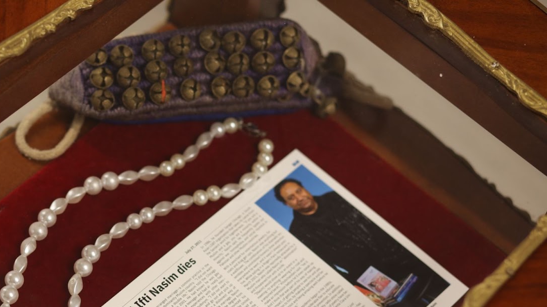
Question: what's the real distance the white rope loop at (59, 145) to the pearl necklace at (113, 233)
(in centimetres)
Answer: 8.8

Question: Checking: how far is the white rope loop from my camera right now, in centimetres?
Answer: 88.4

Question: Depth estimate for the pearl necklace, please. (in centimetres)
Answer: 86.0

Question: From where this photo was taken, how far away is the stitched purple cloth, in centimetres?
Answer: 88.4

